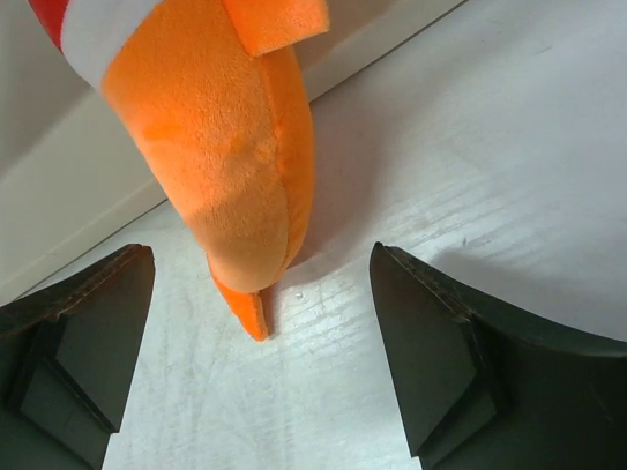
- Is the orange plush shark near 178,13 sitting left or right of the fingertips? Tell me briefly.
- Left, no doubt.
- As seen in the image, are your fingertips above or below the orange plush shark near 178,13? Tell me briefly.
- In the image, the fingertips are below the orange plush shark near 178,13.
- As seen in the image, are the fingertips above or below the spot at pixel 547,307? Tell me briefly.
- The fingertips appear above the spot at pixel 547,307 in the image.
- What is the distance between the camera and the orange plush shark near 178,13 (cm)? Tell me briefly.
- Depth: 14.0 centimetres.
